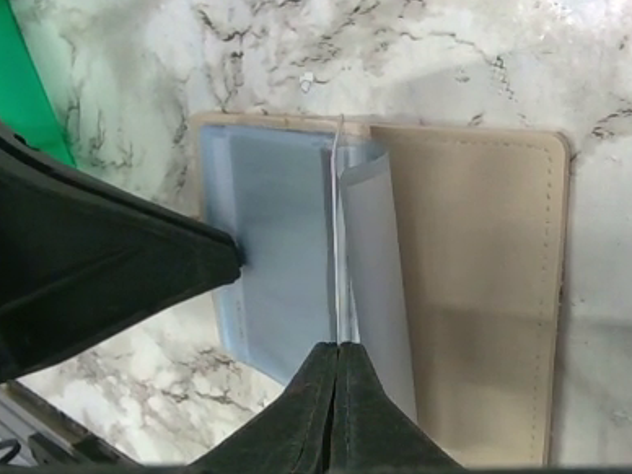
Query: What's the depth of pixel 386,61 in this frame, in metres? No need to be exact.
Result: 0.18 m
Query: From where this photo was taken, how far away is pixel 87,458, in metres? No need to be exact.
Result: 0.50 m
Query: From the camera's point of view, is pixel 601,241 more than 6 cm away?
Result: Yes
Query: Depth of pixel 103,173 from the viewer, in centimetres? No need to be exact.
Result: 34 cm
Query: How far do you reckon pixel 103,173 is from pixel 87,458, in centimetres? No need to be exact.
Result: 27 cm
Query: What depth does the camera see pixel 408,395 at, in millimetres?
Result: 190 mm
